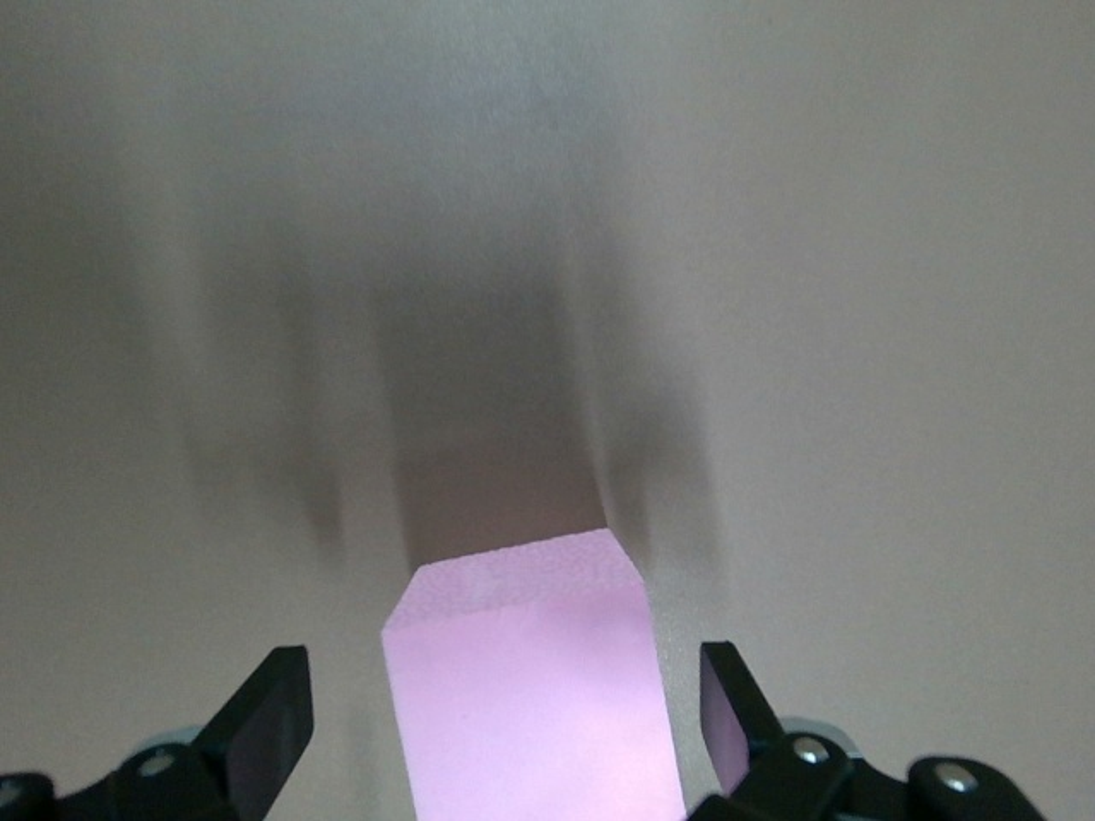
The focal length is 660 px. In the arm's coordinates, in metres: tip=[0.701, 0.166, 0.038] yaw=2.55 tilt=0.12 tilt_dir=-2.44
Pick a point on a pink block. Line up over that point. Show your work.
Pink block: at (522, 685)
Where the gripper would land: (507, 654)
Offset right in the image ≈ 0.004 m
Offset up in the image ≈ 0.000 m
Image right, in the arm's axes = (cos(yaw), sin(yaw)) = (cos(2.55), sin(2.55)) = (-0.830, 0.558)
Image up, in the arm's axes = (-sin(yaw), cos(yaw)) = (-0.558, -0.830)
Move = offset right * image right + offset up * image up = 0.004 * (-0.830, 0.558) + 0.000 * (-0.558, -0.830) = (-0.003, 0.002) m
New position = tip + move = (0.701, 0.166) + (-0.003, 0.002) = (0.698, 0.168) m
Distance to move = sqrt((-0.003)^2 + 0.002^2) = 0.004 m
Lined up before moving (within 0.02 m)? 0.004 < 0.02, so yes
